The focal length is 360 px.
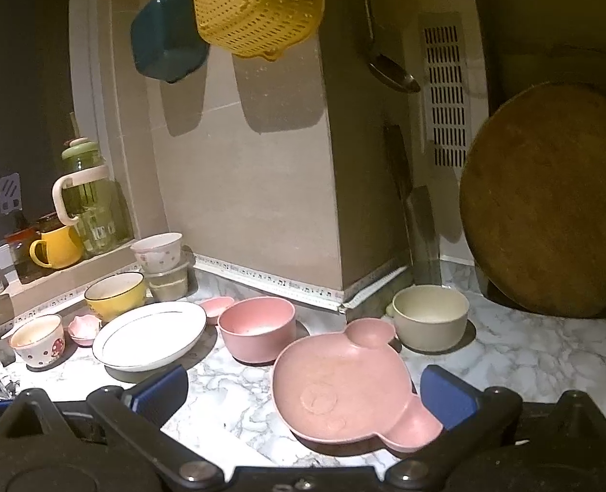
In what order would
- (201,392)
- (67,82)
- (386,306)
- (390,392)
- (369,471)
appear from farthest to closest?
(67,82) → (386,306) → (201,392) → (390,392) → (369,471)

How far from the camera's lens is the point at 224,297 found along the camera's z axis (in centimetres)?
65.9

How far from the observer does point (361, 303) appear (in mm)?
521

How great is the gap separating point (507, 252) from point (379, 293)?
21.9 centimetres

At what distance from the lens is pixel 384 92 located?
0.515 metres

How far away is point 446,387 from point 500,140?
46.7 cm

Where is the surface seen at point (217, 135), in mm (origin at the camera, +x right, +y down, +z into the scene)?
(-146, -191, 587)

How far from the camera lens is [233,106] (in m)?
0.537

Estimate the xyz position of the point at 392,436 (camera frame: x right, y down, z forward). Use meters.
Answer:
(0.090, 0.189, 0.315)

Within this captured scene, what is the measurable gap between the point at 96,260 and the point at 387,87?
65.4 centimetres

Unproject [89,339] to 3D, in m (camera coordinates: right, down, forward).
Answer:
(-0.388, 0.159, 0.552)

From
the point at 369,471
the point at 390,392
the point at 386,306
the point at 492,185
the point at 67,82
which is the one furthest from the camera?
the point at 67,82

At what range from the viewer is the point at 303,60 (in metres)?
0.427

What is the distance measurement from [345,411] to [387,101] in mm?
450

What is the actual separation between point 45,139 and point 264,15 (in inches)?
22.15

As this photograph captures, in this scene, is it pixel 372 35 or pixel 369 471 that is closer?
pixel 369 471

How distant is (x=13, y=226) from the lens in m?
0.586

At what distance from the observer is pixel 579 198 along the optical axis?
1.367ft

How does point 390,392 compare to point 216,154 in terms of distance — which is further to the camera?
point 216,154

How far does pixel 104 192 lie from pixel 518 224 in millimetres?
795

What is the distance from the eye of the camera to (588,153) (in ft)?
1.274

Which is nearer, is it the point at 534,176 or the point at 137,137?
the point at 534,176

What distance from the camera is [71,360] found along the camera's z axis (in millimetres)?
520
